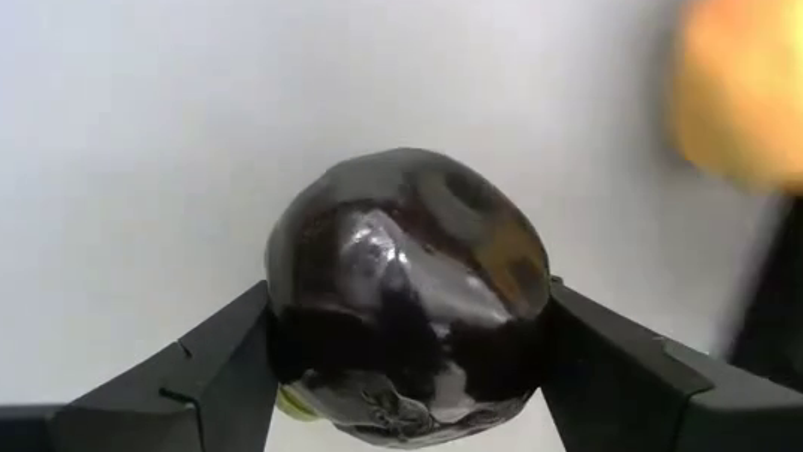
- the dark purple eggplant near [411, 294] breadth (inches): 2.0
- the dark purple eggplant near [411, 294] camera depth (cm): 8.3
